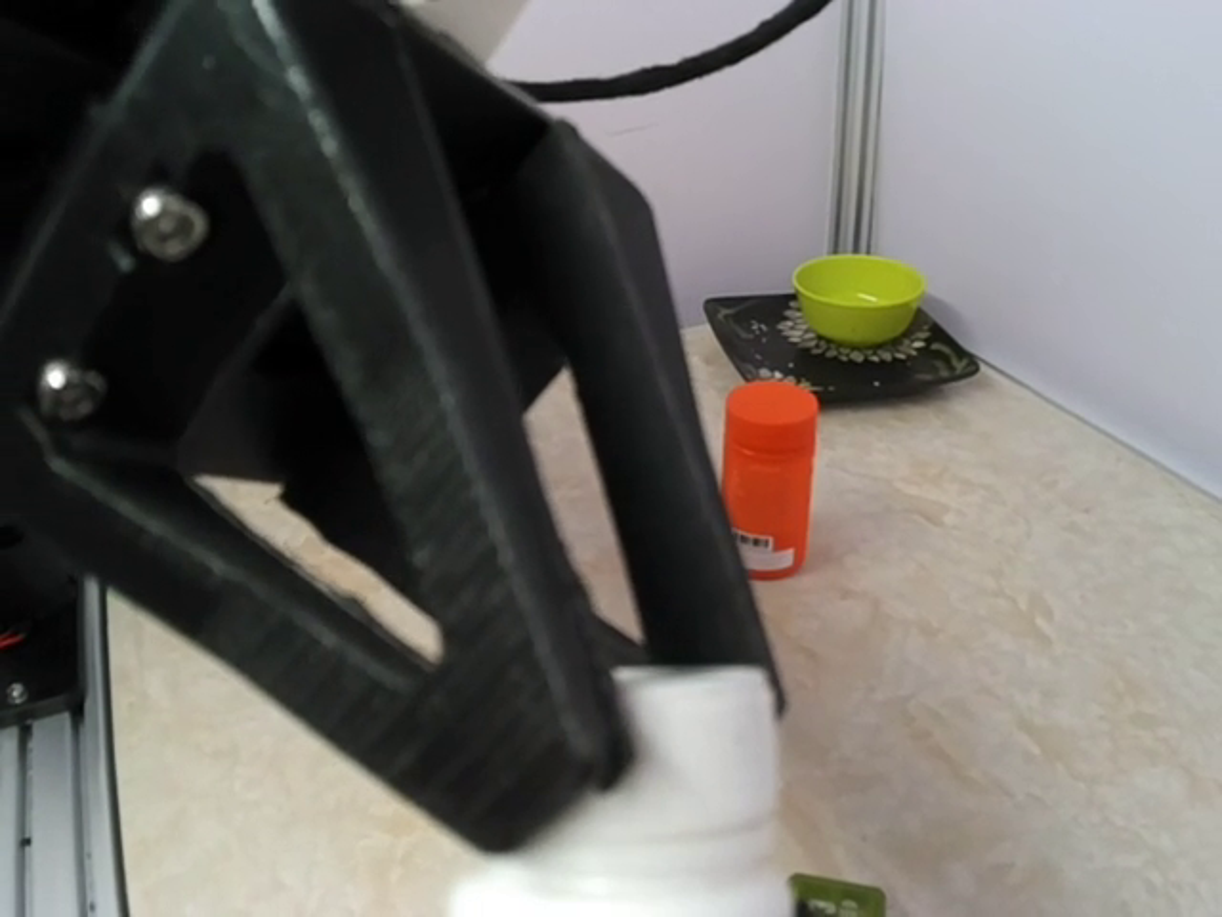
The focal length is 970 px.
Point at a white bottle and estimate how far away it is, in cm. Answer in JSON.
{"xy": [676, 841], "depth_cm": 7.4}
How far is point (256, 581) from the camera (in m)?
0.08
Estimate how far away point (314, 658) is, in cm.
7.9
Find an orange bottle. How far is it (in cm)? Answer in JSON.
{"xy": [770, 415], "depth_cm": 51.9}
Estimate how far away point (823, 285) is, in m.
0.85
